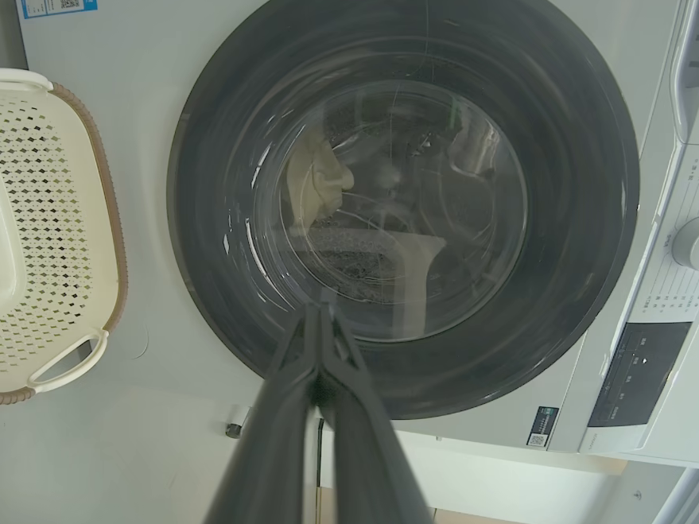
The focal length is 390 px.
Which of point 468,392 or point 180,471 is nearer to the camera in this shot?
point 468,392

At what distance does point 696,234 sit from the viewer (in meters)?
0.411

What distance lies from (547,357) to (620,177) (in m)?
0.202

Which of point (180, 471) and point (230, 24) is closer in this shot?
point (230, 24)

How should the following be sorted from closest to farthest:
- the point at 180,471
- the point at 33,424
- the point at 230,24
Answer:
the point at 230,24, the point at 33,424, the point at 180,471

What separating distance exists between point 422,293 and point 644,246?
0.767 ft

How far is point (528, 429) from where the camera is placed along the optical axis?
1.660ft

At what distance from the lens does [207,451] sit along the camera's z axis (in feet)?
3.808

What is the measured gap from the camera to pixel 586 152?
39.9cm

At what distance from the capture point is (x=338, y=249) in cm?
52.6

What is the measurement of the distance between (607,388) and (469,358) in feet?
0.552

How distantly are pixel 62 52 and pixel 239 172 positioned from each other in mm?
267

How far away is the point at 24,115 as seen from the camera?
1.291 ft

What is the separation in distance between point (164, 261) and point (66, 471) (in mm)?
409

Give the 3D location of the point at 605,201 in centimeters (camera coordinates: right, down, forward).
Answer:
(25.6, -6.1, 41.0)

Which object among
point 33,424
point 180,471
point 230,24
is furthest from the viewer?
point 180,471

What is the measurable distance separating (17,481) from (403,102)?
0.714m

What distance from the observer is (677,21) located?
361mm

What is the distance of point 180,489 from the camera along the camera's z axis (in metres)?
0.995

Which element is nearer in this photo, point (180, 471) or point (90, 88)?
point (90, 88)

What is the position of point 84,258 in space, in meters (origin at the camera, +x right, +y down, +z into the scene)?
(-0.345, -0.004, 0.474)

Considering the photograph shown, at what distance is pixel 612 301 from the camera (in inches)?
17.48

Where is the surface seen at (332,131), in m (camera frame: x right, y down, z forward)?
(-0.021, -0.153, 0.455)
